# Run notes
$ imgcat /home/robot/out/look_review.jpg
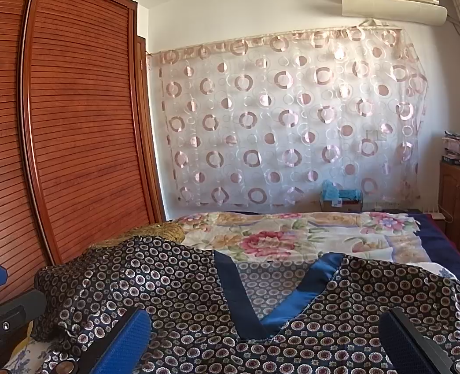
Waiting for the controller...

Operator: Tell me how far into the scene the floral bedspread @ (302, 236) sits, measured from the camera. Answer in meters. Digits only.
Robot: 1.20
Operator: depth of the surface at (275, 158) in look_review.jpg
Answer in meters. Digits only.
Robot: 2.19
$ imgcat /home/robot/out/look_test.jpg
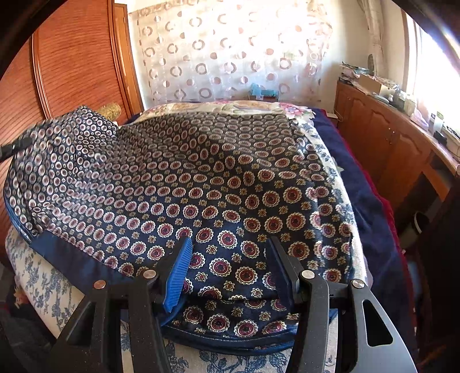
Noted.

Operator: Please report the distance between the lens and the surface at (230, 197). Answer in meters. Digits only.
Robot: 0.24
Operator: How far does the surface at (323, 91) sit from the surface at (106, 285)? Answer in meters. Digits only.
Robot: 2.23
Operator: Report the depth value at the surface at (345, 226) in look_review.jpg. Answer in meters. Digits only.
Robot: 1.24
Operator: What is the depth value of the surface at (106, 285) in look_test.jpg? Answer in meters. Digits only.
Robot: 0.07
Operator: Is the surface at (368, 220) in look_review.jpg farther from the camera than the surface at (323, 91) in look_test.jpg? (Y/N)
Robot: N
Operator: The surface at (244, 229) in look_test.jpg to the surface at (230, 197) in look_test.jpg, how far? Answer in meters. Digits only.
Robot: 0.05
